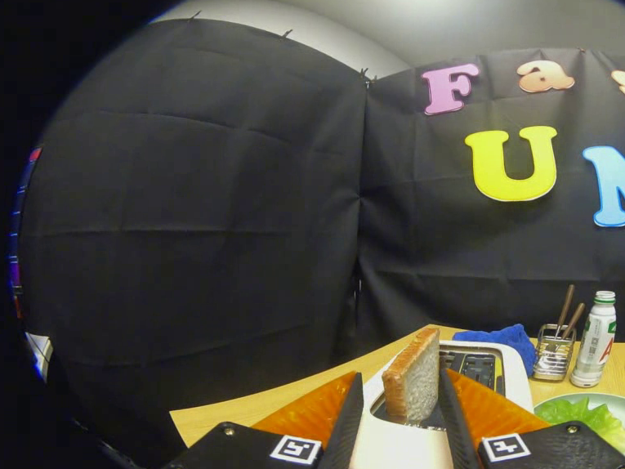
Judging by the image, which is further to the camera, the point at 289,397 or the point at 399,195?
the point at 399,195

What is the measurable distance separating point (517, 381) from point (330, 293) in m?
0.906

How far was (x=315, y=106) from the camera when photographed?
987 millimetres

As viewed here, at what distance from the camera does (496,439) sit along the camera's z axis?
0.042 meters

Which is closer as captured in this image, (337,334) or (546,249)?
(546,249)

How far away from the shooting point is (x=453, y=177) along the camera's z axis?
817 mm

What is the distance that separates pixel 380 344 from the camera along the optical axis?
995mm

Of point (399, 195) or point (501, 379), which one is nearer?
point (501, 379)

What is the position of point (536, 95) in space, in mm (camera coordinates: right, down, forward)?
(707, -638, 584)

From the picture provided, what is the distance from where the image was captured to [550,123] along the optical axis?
547 mm

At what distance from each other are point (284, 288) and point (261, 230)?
23.2cm

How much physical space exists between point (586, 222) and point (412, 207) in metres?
0.609

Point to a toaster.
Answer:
(404, 462)

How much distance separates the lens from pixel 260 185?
865 mm

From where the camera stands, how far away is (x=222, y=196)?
0.788m

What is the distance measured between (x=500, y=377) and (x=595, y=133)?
900 mm

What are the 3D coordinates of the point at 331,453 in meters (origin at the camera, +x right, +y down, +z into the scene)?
(-0.003, 0.079, 0.059)

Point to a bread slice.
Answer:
[413, 378]

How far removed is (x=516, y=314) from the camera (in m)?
0.591
